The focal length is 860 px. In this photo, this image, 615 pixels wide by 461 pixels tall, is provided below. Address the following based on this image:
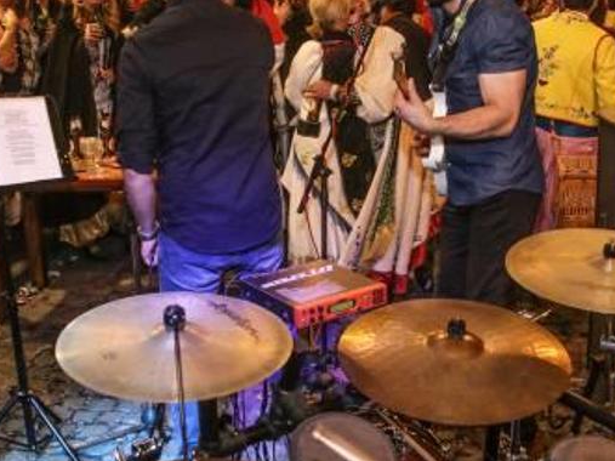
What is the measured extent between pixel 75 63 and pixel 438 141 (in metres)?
3.61

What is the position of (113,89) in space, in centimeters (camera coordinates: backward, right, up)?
(-637, -141, 103)

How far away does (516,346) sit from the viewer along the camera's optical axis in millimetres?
2549

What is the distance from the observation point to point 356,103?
5115 mm

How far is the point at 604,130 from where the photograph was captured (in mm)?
3850

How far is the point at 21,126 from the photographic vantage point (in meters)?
3.64

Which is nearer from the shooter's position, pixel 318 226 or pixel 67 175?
pixel 67 175

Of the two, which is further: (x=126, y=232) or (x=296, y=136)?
(x=126, y=232)

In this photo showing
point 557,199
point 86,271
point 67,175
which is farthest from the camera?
point 86,271

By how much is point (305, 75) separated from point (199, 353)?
129 inches

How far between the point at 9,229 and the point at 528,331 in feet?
16.0

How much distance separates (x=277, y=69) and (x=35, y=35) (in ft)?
6.72

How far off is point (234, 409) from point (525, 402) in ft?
5.22

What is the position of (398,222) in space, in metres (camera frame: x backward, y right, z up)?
(-5.38, 0.57, 0.05)

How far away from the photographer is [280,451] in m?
3.50

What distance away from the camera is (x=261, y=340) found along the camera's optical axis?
8.00 feet

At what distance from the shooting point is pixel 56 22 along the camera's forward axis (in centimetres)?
663

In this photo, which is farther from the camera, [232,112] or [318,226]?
[318,226]

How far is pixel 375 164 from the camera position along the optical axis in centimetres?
534

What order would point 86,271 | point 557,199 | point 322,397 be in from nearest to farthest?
1. point 322,397
2. point 557,199
3. point 86,271

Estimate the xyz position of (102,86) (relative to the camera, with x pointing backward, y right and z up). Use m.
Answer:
(-6.43, -1.51, 1.06)

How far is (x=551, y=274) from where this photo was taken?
2832mm

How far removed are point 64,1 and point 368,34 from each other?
272 centimetres
